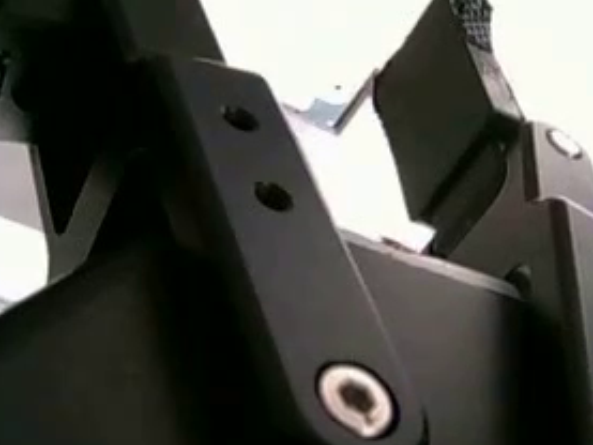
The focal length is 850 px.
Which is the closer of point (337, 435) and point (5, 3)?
point (337, 435)

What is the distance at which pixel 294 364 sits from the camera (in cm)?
6.9

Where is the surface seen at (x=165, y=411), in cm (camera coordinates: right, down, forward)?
(-1.1, 1.6, 7.1)

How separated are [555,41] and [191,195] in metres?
0.14

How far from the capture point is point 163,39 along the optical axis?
0.345 feet

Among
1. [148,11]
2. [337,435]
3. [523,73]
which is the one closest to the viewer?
[337,435]

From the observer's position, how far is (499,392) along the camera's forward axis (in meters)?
0.09

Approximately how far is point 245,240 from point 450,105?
8.1 cm

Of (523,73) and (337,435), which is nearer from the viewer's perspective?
(337,435)

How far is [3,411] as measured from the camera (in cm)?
6.5

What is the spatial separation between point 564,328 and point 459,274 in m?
0.01

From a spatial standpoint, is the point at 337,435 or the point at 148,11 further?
the point at 148,11

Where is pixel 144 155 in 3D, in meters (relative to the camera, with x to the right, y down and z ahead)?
(-0.017, -0.007, 0.095)

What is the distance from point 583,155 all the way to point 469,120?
2.0 centimetres

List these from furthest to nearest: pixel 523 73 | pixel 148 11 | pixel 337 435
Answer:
pixel 523 73 → pixel 148 11 → pixel 337 435

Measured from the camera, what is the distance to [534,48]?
0.20 metres

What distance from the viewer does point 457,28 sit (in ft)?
0.51

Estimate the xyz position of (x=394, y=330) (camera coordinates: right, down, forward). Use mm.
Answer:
(10, 11, 89)

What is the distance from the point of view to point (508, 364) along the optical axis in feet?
0.30

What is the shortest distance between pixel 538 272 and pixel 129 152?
0.05m

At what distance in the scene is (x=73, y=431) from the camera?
0.218 ft

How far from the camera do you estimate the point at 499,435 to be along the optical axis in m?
0.08

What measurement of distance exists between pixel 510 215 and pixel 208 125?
5.2 centimetres
